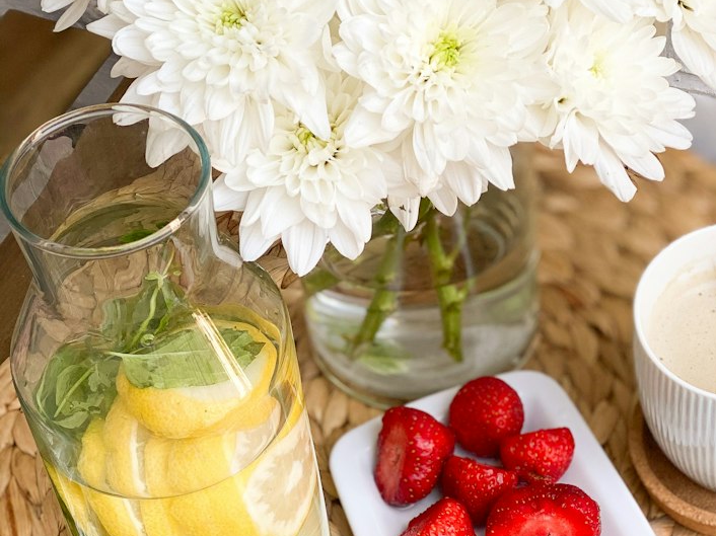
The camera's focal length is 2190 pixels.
how far away is the spot at (x=41, y=41) from the clear glass vase @ (x=430, y=299)
(Unit: centimeters) Reply in plain English.
Answer: Straight line: 29.2 centimeters.
how far is the spot at (x=356, y=80) from the spot at (x=642, y=74) in real life
(Unit: centimeters) Reply in plain English.
Answer: Straight line: 10.6 centimeters.
Estimate depth: the clear glass vase @ (x=430, y=299). (Unit: centimeters) Reply in plain English.
Answer: Close to 96.7 centimeters.
Please compare the spot at (x=41, y=41) and the spot at (x=356, y=80) and say which is nearer to the camera. Reply in plain English.
Answer: The spot at (x=356, y=80) is in front.
Which has the lower depth value, the spot at (x=642, y=74) or the spot at (x=49, y=81)? Reply in plain English.
Answer: The spot at (x=642, y=74) is in front.
